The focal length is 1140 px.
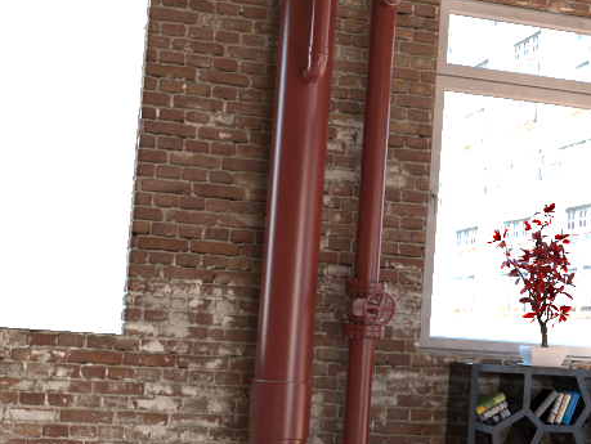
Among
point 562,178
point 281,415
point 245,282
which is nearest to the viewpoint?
point 281,415

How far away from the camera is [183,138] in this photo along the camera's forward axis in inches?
210

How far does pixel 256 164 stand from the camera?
17.7ft

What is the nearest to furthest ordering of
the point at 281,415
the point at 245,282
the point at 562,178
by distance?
the point at 281,415
the point at 245,282
the point at 562,178

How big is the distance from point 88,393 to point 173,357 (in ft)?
1.33

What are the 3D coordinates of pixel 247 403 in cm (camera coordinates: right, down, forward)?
(-22, 85, 530)

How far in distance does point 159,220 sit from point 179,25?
0.92 m

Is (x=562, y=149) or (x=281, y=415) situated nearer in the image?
(x=281, y=415)

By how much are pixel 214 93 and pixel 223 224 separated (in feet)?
2.02

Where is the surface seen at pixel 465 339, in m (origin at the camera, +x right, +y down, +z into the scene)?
(0.86, 0.59, 5.64)

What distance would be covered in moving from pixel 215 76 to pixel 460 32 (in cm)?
130

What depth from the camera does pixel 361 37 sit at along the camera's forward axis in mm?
5560

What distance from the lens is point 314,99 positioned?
5.16 metres

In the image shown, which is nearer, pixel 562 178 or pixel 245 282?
pixel 245 282

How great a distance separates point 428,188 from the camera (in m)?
5.58

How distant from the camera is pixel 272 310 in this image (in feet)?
16.7

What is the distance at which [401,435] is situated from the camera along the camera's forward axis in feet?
17.9

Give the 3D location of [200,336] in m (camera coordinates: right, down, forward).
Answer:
(-0.43, 0.53, 5.27)

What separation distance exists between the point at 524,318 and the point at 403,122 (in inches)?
46.6

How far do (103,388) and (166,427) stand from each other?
339 millimetres

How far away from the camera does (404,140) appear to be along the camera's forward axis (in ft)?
18.3

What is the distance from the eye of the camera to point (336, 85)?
18.1 feet

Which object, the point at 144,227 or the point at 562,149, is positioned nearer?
the point at 144,227
